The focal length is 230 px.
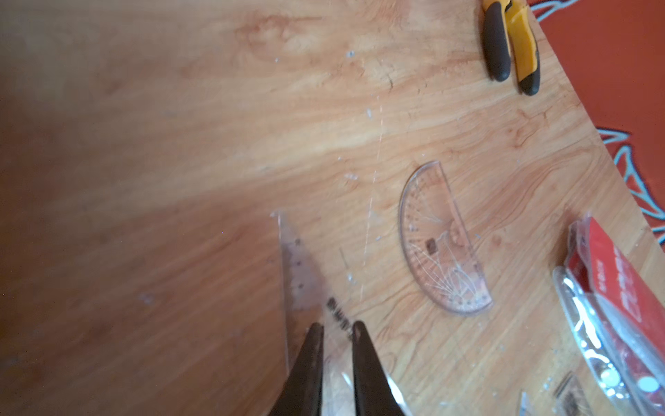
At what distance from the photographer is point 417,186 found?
0.157 meters

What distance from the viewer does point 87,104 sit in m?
0.098

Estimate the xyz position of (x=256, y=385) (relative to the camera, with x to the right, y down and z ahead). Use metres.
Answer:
(-0.034, 0.072, 0.098)

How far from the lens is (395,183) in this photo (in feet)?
0.496

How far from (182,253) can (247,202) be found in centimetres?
3.3

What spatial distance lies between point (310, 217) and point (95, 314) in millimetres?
89

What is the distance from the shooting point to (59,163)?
0.090 m

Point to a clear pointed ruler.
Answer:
(299, 273)

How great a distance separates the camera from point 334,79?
0.152 m

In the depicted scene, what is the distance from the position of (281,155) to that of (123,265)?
79 millimetres

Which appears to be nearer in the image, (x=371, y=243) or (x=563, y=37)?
(x=371, y=243)

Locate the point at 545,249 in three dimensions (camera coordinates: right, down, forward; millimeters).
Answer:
(177, 38, 197)

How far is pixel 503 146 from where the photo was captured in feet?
0.679

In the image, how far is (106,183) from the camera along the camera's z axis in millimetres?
94

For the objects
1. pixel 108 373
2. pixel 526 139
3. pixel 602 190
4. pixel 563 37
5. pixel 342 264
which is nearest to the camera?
pixel 108 373

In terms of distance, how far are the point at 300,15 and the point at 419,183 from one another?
0.130m

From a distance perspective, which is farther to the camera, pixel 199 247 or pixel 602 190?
pixel 602 190

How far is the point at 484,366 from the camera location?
14.5 centimetres
